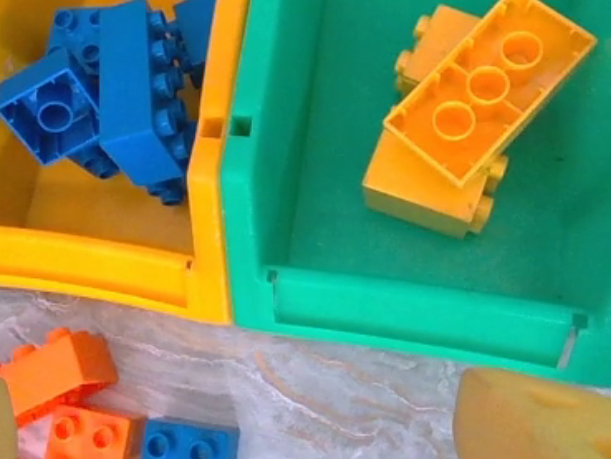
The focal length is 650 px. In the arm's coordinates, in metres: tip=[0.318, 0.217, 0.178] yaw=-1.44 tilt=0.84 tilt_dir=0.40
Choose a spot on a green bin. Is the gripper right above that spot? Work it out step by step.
Green bin: at (424, 318)
Spot straight below the gripper: (357, 403)
Error right in the image ~ 0.027 m
Error up in the image ~ 0.025 m
Image right, in the arm's axes = (cos(yaw), sin(yaw)) = (cos(-1.44), sin(-1.44)) = (0.130, -0.991)
Image up, in the arm's axes = (-sin(yaw), cos(yaw)) = (0.991, 0.130)
Move = error right * image right + error up * image up = 0.027 * (0.130, -0.991) + 0.025 * (0.991, 0.130) = (0.028, -0.024) m
Goal = tip + move = (0.318, 0.217) + (0.028, -0.024) = (0.346, 0.193) m
Length of the move = sqrt(0.028**2 + (-0.024)**2) = 0.037 m
Lined up (within 0.02 m)? 0.037 >= 0.02, so no
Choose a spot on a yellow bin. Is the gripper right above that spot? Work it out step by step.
Yellow bin: at (85, 259)
Spot straight below the gripper: (357, 403)
Error right in the image ~ -0.089 m
Error up in the image ~ 0.051 m
Image right, in the arm's axes = (cos(yaw), sin(yaw)) = (cos(-1.44), sin(-1.44)) = (0.130, -0.991)
Image up, in the arm's axes = (-sin(yaw), cos(yaw)) = (0.991, 0.130)
Move = error right * image right + error up * image up = -0.089 * (0.130, -0.991) + 0.051 * (0.991, 0.130) = (0.039, 0.095) m
Goal = tip + move = (0.318, 0.217) + (0.039, 0.095) = (0.357, 0.312) m
Length of the move = sqrt(0.039**2 + 0.095**2) = 0.103 m
Lined up (within 0.02 m)? 0.103 >= 0.02, so no
